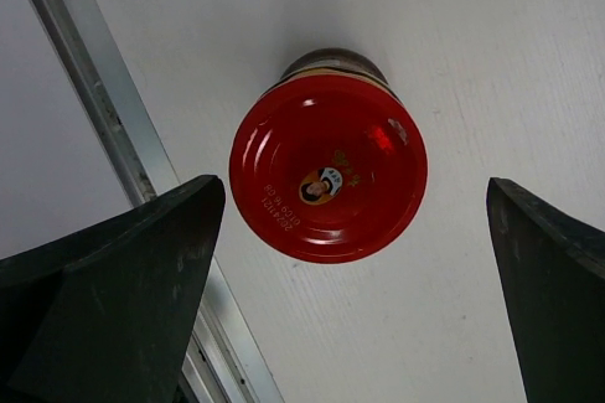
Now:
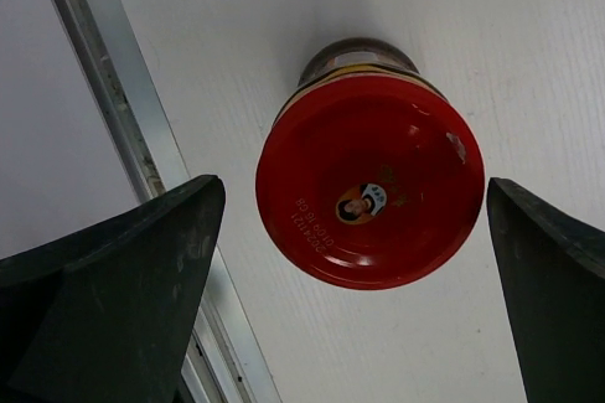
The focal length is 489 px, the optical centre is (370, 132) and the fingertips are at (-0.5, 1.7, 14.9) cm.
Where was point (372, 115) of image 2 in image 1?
[324, 108]
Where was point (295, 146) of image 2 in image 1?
[260, 140]
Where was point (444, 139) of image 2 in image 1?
[387, 125]
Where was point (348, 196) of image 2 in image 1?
[309, 180]
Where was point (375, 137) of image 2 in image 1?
[328, 126]
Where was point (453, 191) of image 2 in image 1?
[399, 170]
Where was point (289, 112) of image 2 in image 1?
[253, 110]
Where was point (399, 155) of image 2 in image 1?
[350, 141]
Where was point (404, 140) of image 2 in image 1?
[353, 128]
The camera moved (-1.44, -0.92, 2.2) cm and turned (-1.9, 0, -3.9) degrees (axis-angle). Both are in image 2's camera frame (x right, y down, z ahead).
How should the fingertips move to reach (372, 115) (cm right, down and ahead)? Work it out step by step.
In image 1: (324, 108)
Lens distortion: small
Without the rotation = (324, 108) rotated by (1.9, 0, 3.9) degrees = (326, 89)
Shift in x = 326 - 372 = -46 px
Pixels from centre = 326 - 370 = -44 px
Depth = (focal length * move right - pixels from centre * move ahead) / shift = (489 * (-1.44) - (-44) * 2.2) / (-46) = (-704.16 - (-96.8)) / (-46) = -607.36 / (-46) = 13.2 cm
Right of the camera = (x - centre x) * depth / focal length = (372 - 370) * 13.2 / 489 = 0.1 cm
Down from the camera = (y - centre y) * depth / focal length = (115 - 132) * 13.2 / 489 = -0.5 cm
Offset = (right, down, depth) - fingertips = (0.1, -0.5, 13.2) - (-0.5, 1.7, 14.9) = (0.6, -2.2, -1.7) cm
Between the fingers? no
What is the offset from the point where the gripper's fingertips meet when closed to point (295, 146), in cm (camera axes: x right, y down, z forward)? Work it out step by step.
In image 1: (260, 140)
Lens distortion: small
Without the rotation = (260, 140) rotated by (1.9, 0, 3.9) degrees = (260, 116)
Shift in x = 260 - 295 = -35 px
Pixels from centre = 260 - 370 = -110 px
Depth = (focal length * move right - pixels from centre * move ahead) / shift = (489 * (-1.44) - (-110) * 2.2) / (-35) = (-704.16 - (-242)) / (-35) = -462.16 / (-35) = 13.2 cm
Right of the camera = (x - centre x) * depth / focal length = (295 - 370) * 13.2 / 489 = -2.0 cm
Down from the camera = (y - centre y) * depth / focal length = (146 - 132) * 13.2 / 489 = 0.4 cm
Offset = (right, down, depth) - fingertips = (-2.0, 0.4, 13.2) - (-0.5, 1.7, 14.9) = (-1.5, -1.3, -1.7) cm
Between the fingers? no
